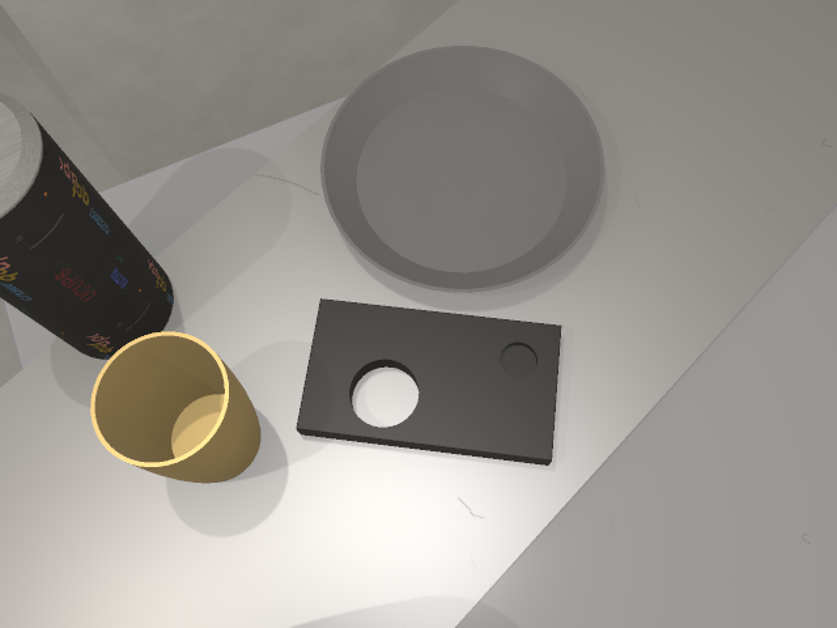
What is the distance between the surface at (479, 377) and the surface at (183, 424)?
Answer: 13.0 centimeters.
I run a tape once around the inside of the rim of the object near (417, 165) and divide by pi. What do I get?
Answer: 13.0 centimeters.
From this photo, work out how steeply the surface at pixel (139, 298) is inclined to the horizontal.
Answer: 90 deg.
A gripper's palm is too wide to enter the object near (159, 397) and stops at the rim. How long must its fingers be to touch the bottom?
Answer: 6.8 centimeters.
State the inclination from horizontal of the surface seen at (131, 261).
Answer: 90 deg.
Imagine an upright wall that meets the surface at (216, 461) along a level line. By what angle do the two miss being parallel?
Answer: 2 deg.
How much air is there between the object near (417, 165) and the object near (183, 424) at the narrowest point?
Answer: 7.9 centimeters.
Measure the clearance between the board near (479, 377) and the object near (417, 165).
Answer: 1.0 centimeters.
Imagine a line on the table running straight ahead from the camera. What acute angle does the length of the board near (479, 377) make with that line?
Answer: 78 deg.
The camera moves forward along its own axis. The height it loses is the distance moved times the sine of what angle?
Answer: 70 deg.
